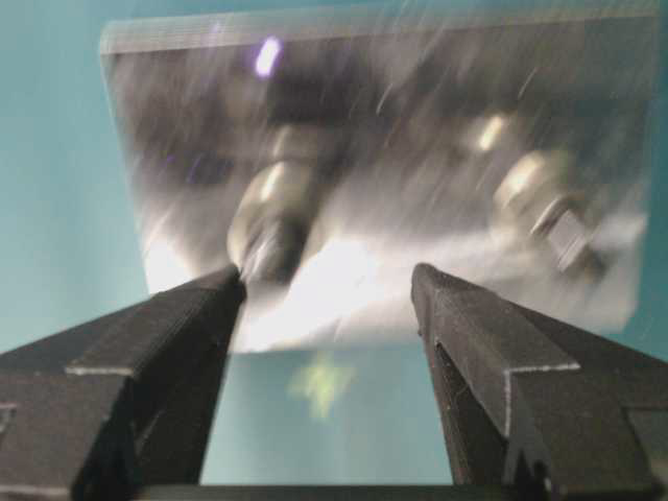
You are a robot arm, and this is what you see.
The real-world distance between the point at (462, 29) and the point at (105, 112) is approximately 4.4 in.
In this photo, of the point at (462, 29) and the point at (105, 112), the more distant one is the point at (105, 112).
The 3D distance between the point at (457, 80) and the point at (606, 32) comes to 1.6 in.
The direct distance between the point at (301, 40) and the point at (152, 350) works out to 4.5 in.
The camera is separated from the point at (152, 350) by 3.8 in.
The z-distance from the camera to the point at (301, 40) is 7.2 in.
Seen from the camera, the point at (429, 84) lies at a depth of 7.4 in.
